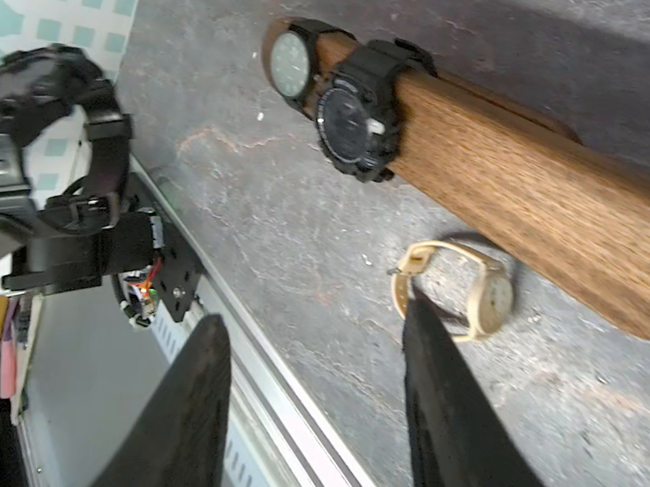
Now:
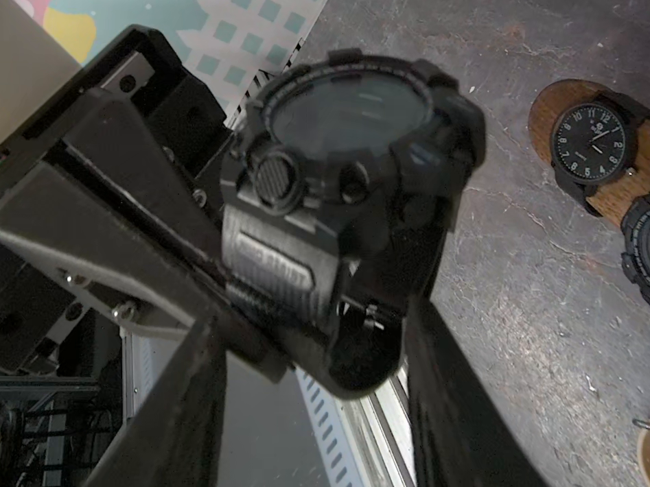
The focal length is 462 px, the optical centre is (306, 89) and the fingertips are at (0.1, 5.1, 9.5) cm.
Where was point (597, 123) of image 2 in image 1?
[292, 47]
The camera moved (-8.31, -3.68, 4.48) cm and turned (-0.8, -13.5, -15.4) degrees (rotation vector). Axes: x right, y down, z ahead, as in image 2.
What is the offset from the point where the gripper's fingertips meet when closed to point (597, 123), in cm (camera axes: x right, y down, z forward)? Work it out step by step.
In image 1: (292, 47)
Lens distortion: small
With the camera's turn undone = (292, 47) rotated by (0.8, 13.5, 15.4) degrees = (414, 52)
Shift in x = 414 − 597 = -183 px
Pixels from centre = 414 − 306 = 108 px
Depth = (focal length × move right − pixels from centre × move ahead) / shift = (462 × (-8.31) − 108 × 4.48) / (-183) = (-3839.22 − 483.84) / (-183) = -4323.06 / (-183) = 23.6 cm
Right of the camera = (x − centre x) × depth / focal length = (597 − 306) × 23.6 / 462 = 14.9 cm
Down from the camera = (y − centre y) × depth / focal length = (123 − 89) × 23.6 / 462 = 1.7 cm
From the fingertips = (right, down, depth) − fingertips = (14.9, 1.7, 23.6) − (0.1, 5.1, 9.5) = (14.8, -3.4, 14.1) cm
Between the fingers? no
